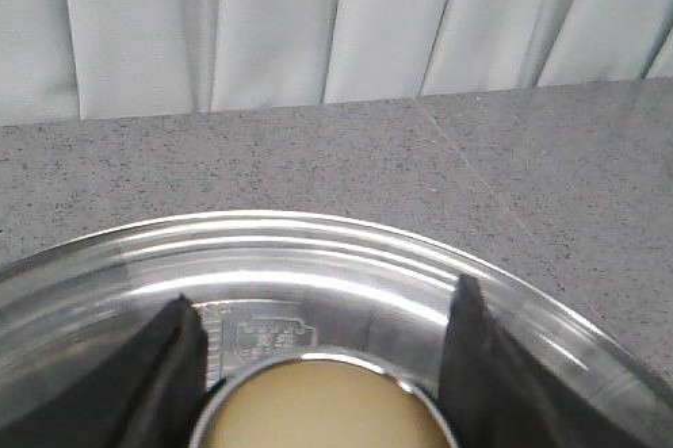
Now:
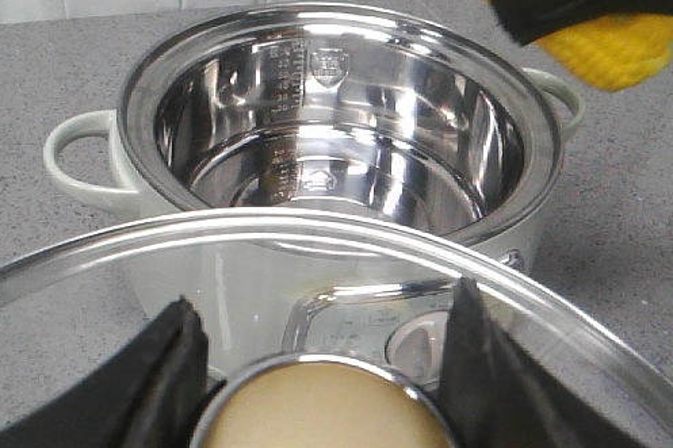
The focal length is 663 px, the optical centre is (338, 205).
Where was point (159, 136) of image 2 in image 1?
out of view
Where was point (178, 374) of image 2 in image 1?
on the gripper
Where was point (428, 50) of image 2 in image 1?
hidden
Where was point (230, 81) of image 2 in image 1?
hidden
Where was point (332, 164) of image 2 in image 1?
out of view
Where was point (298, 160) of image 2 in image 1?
out of view
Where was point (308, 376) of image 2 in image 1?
moved
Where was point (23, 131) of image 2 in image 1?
out of view
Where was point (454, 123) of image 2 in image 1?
out of view
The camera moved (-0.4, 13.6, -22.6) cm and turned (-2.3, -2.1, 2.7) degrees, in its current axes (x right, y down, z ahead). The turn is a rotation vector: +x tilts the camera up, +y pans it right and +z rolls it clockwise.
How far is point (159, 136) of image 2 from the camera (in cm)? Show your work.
Match in image 1: out of view, so can't triangulate
Depth by eye ≈ 34.4 cm
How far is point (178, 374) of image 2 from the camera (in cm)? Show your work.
Match in image 1: it moves with the camera, so can't triangulate
Depth by eye ≈ 10.1 cm
